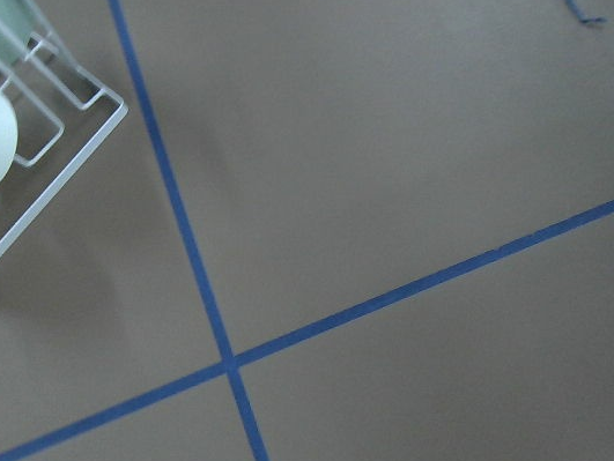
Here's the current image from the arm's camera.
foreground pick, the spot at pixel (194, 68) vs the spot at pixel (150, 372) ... The spot at pixel (150, 372).
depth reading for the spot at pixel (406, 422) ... 41.3 cm.
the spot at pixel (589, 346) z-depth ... 42.6 cm.
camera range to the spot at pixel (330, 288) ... 43.9 cm.
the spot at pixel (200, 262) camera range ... 44.5 cm.
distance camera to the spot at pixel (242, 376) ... 42.2 cm.
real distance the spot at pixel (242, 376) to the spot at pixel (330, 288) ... 9.8 cm.
